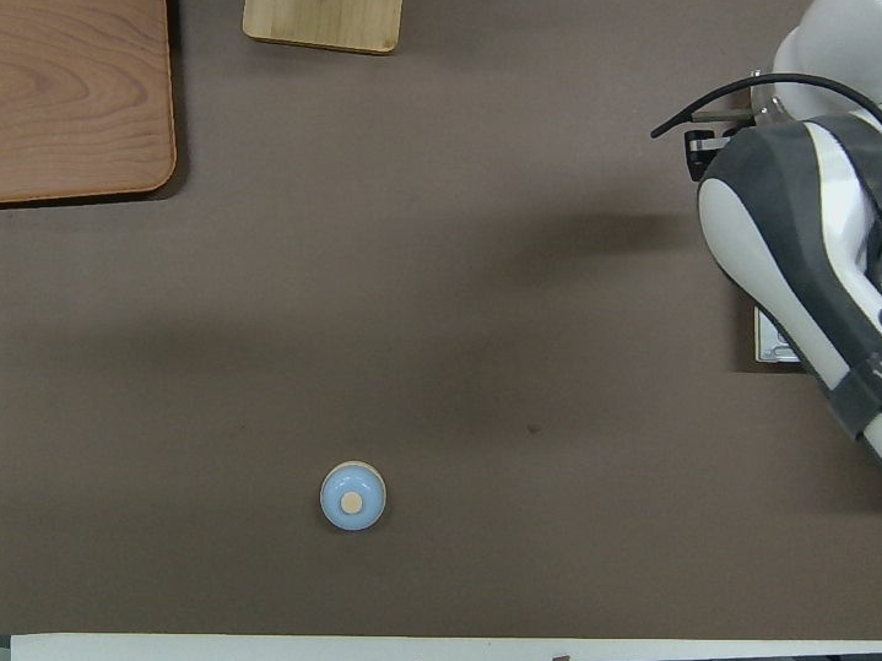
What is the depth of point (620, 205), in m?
0.854
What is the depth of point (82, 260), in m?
0.849
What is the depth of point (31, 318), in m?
0.841
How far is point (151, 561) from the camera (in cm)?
82.4
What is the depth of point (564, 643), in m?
0.819
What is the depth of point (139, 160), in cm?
84.9
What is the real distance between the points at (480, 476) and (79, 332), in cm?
42.6
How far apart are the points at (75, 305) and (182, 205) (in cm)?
14.7
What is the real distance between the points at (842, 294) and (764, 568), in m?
0.531
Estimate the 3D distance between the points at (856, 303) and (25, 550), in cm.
75.7
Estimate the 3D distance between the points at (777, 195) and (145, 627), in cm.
70.4
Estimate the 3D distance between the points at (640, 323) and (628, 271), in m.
0.053
